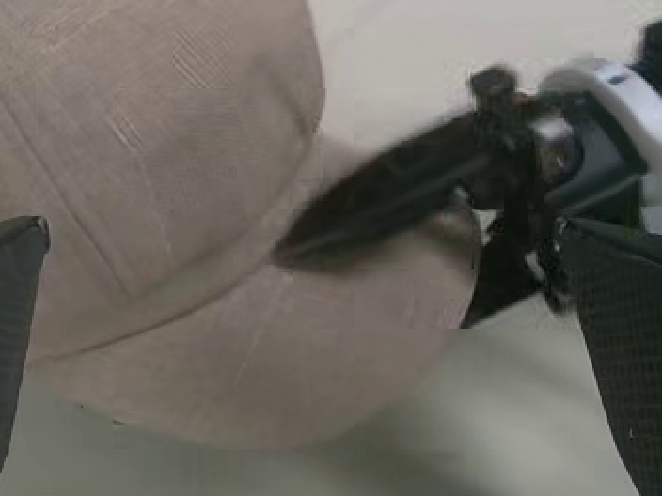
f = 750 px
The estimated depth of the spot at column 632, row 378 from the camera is 93 mm.
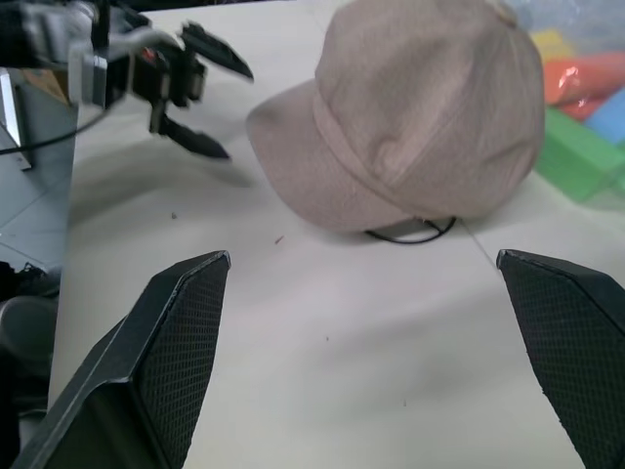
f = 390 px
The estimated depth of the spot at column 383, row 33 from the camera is 261 mm.
